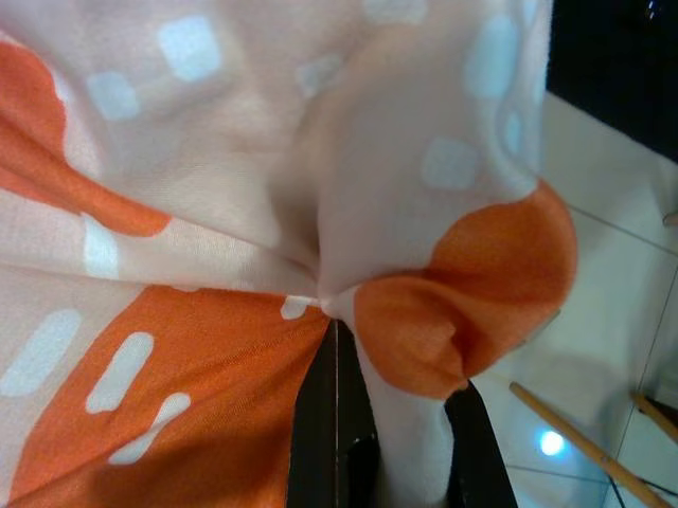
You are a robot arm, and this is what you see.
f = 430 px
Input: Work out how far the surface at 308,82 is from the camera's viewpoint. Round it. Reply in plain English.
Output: I'd say 3 inches.
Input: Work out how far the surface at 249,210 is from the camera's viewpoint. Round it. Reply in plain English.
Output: I'd say 4 inches.
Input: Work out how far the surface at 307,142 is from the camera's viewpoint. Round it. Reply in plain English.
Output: I'd say 3 inches.
